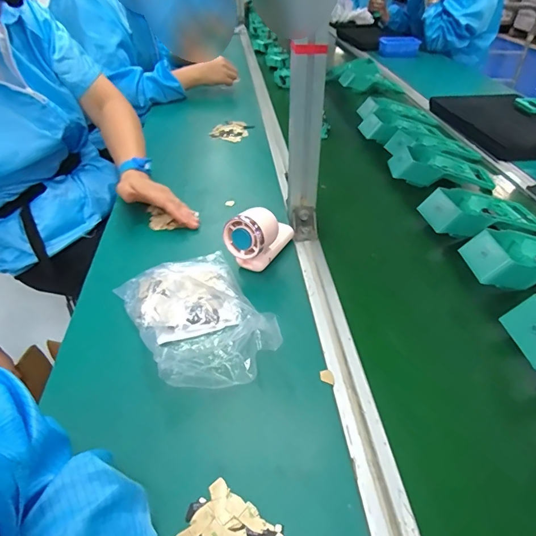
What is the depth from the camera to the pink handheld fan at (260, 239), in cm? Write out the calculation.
Edges: (275, 216), (235, 260)
True span parallel to the image plane ≈ 8.3 cm
Apparent span = √((275 − 235)² + (260 − 216)²) = 59 px
Focal length ≈ 410 px
Depth = focal length × true span ÷ apparent span = 410 × 8.3 ÷ 59 = 57.7 cm
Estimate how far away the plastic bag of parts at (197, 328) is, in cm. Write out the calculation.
Edges: (171, 262), (239, 385)
True span parallel to the image plane ≈ 16.4 cm
Apparent span = √((239 − 171)² + (385 − 262)²) = 141 px
Depth = focal length × true span ÷ apparent span = 410 × 16.4 ÷ 141 = 47.7 cm
